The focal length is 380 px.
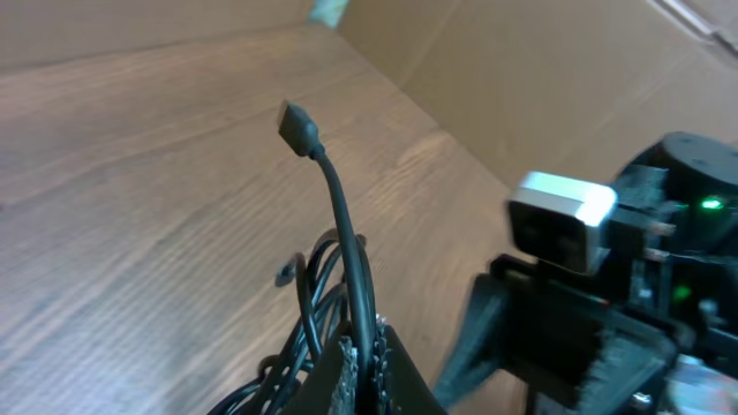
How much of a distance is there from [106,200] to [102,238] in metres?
0.047

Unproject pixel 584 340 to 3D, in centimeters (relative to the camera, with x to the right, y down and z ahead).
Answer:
(10.9, 6.8, 18.9)

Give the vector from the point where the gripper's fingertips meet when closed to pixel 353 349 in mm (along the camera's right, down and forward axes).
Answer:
(-3, -4, -16)

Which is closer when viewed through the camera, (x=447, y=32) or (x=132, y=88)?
(x=132, y=88)

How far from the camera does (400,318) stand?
49.8cm

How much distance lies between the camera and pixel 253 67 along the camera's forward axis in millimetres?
652

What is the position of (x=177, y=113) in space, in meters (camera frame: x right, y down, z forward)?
(-0.261, -0.128, 0.504)

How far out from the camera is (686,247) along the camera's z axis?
0.698 feet

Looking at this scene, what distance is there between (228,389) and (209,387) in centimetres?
1.7

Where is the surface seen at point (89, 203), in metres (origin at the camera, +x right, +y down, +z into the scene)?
(-0.285, -0.005, 0.376)

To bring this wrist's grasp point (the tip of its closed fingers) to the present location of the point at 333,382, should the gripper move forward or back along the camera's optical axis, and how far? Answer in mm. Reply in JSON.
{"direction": "back", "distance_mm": 32}

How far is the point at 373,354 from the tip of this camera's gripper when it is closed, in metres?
0.016

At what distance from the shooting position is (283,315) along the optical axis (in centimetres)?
41.5

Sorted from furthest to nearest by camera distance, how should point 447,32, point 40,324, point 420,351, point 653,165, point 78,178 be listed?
1. point 447,32
2. point 420,351
3. point 78,178
4. point 40,324
5. point 653,165

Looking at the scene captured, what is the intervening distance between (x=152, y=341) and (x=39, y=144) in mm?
242

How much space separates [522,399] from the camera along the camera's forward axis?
518mm

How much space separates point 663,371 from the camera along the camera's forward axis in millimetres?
160

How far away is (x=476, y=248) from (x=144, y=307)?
20.66 inches

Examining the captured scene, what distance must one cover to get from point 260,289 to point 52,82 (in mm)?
344

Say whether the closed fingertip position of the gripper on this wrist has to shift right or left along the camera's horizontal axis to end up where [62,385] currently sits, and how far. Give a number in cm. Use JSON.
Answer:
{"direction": "left", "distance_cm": 23.7}

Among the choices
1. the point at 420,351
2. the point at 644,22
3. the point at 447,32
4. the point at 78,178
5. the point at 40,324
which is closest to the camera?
the point at 40,324

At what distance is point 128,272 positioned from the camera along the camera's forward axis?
35.8cm

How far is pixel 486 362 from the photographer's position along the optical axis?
20.8 cm

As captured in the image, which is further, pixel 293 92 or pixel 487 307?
pixel 293 92

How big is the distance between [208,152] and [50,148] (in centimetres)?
16.0

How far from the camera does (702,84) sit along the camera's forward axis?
2.144 feet

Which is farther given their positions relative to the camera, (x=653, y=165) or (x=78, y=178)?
(x=78, y=178)
